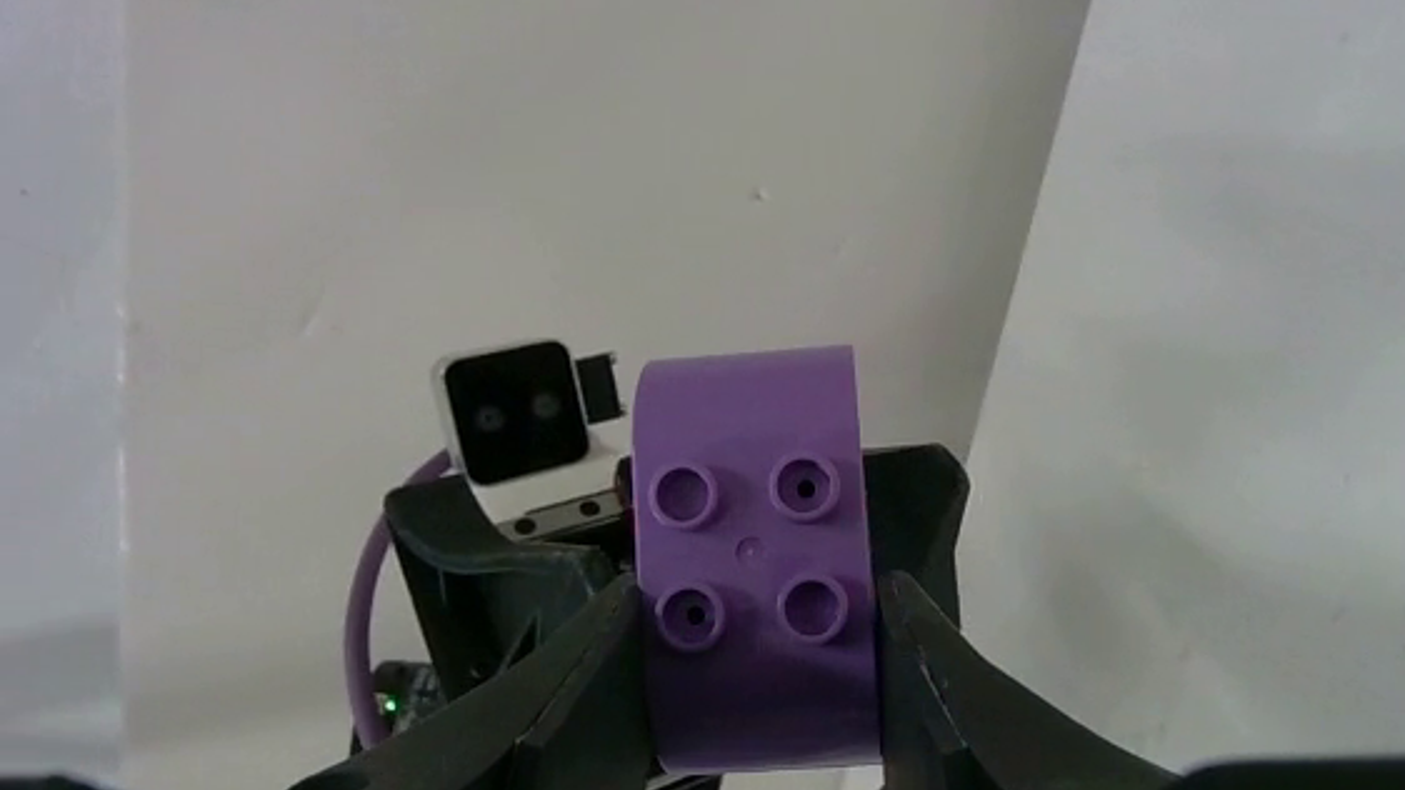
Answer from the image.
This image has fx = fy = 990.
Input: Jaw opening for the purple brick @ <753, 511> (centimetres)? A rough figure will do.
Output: 3 cm
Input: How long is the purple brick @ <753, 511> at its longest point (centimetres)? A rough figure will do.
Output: 6 cm
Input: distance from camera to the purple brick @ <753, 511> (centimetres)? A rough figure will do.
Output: 13 cm
